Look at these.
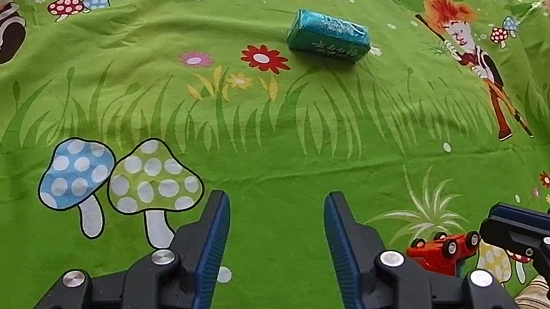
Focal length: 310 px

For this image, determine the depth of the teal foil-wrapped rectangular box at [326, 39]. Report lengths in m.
0.260
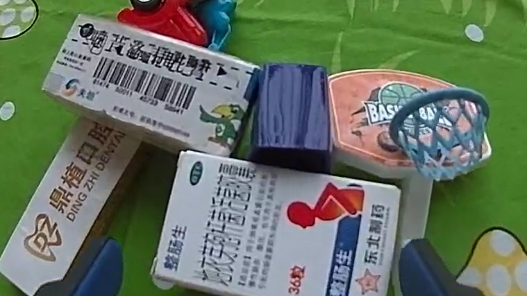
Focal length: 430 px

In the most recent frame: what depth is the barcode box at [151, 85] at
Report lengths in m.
0.138
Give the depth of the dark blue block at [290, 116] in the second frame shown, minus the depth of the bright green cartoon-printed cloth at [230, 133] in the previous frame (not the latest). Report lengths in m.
-0.087
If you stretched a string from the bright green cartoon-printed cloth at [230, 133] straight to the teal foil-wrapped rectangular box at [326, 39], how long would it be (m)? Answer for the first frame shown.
0.120
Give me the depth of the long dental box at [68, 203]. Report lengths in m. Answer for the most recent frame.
0.148
